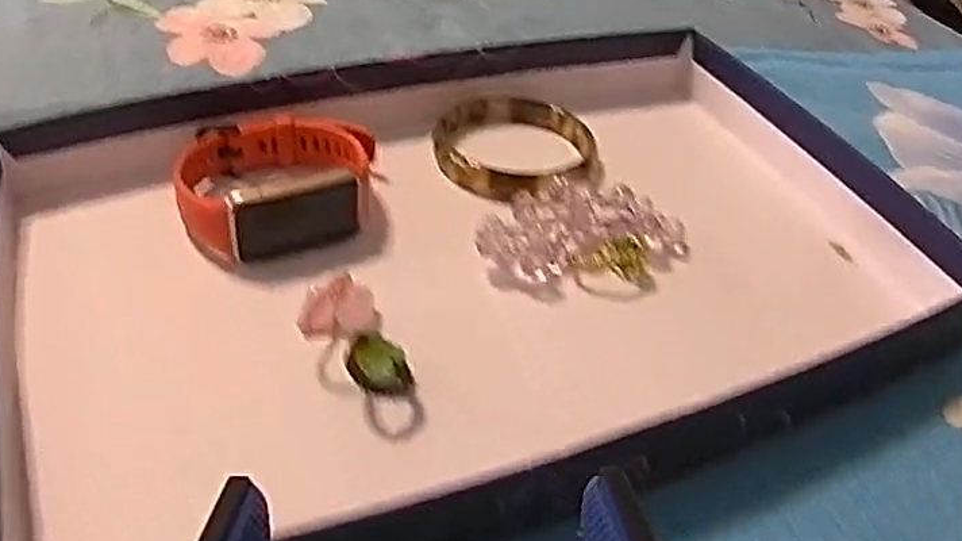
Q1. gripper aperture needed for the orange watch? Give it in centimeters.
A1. around 6.1 centimetres

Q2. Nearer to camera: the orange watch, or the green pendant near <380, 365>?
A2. the green pendant

